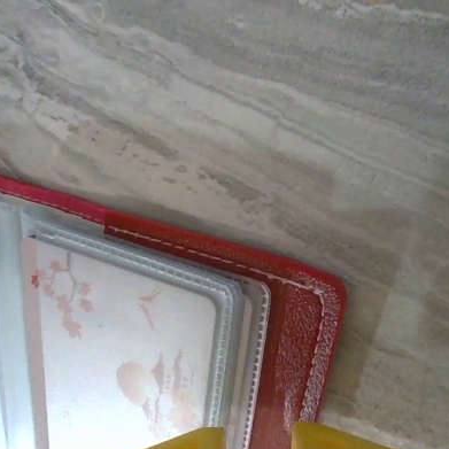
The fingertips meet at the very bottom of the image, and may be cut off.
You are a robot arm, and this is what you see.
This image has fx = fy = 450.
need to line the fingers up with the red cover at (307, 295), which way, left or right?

Right

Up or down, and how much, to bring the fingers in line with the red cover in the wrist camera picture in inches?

1.1 in up

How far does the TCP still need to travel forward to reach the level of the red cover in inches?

~0.5 in

